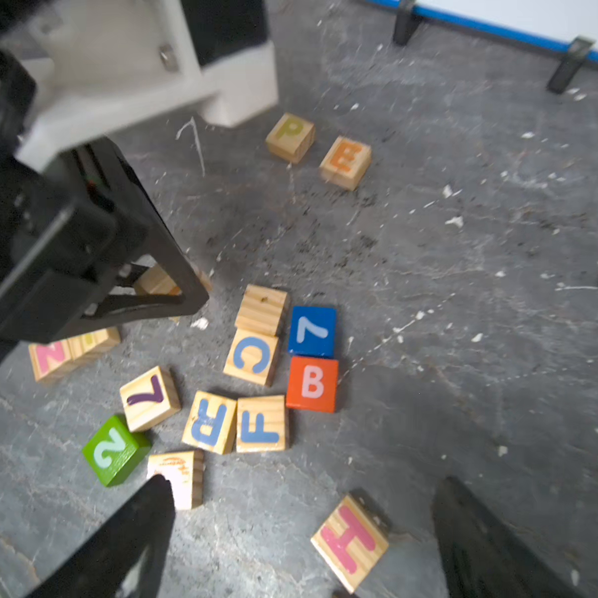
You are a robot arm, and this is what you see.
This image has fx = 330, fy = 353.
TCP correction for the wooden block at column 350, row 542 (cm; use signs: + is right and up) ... [2, -10]
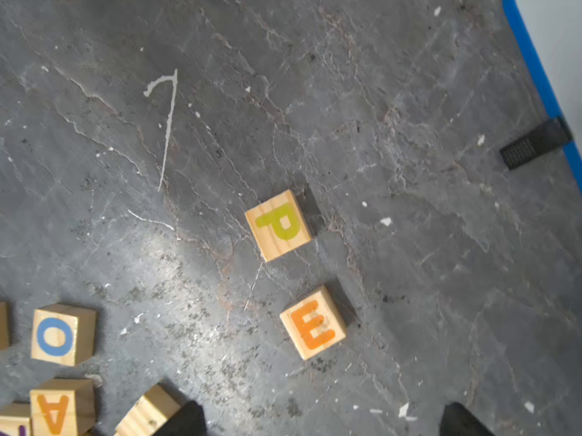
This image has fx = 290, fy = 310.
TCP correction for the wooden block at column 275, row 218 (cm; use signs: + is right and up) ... [-3, 3]
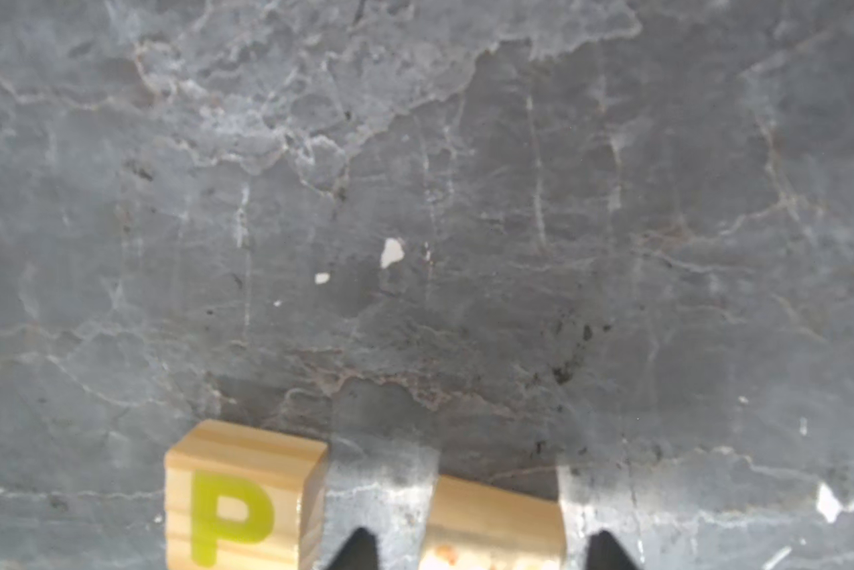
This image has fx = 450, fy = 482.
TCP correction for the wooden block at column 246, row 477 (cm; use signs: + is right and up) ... [-5, 1]
